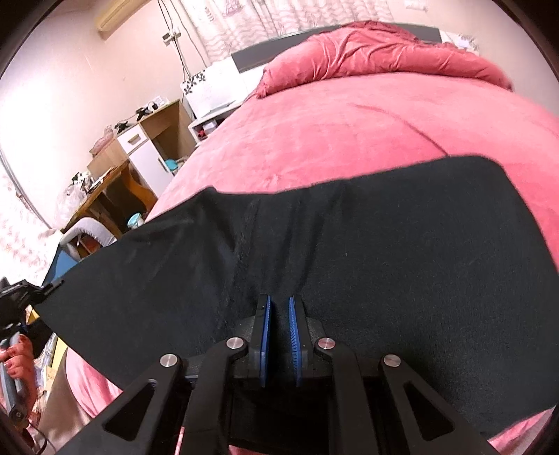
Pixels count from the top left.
1. Camera-to-pink bed seen at (332, 140) range (centimetres)? Round it. Write numbers in words. It may not be in the frame, in which case answer missing.
Twenty-nine centimetres.
2. Find the black pants and give the pixel. It may not be in the frame, in which case answer missing.
(384, 245)
3. Answer this for the image: the point at (336, 237) closer to the camera than the point at (214, 212)? True or false?
True.
4. How far are the point at (424, 346) and the point at (438, 267) from each other (centimetres)? Round it. Write numbers in words.
Five centimetres.
